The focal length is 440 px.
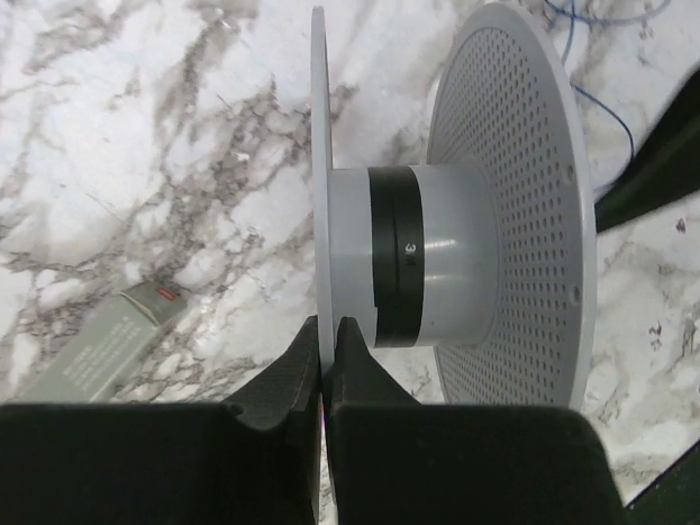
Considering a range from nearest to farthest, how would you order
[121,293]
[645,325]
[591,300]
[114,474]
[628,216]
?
[114,474]
[591,300]
[628,216]
[121,293]
[645,325]

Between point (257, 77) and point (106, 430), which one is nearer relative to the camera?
point (106, 430)

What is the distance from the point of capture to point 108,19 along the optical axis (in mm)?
293

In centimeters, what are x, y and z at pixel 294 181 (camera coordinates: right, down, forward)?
(-3.8, -5.6, 30.8)

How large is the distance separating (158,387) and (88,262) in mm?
102

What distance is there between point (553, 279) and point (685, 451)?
33.7cm

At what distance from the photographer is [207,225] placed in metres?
0.309

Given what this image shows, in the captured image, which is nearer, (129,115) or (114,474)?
(114,474)

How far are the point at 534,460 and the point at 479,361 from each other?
6.19 inches

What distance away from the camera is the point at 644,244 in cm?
32.1

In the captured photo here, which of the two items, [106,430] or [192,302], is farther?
[192,302]

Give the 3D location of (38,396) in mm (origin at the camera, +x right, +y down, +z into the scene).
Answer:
(-188, 81, 262)

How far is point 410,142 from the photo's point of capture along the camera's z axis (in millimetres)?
308

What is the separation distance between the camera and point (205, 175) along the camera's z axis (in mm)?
306

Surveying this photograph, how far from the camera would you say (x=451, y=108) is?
20.0 cm

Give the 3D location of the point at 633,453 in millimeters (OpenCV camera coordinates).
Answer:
(223, 150, 338)

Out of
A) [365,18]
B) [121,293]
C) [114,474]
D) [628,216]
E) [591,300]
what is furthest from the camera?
[365,18]

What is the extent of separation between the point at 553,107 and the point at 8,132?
0.342 meters

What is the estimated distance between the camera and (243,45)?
0.298 meters

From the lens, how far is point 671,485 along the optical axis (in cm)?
34.2

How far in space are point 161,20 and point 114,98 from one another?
0.061 m

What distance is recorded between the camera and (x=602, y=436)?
1.103 feet

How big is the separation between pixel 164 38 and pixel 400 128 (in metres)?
0.169
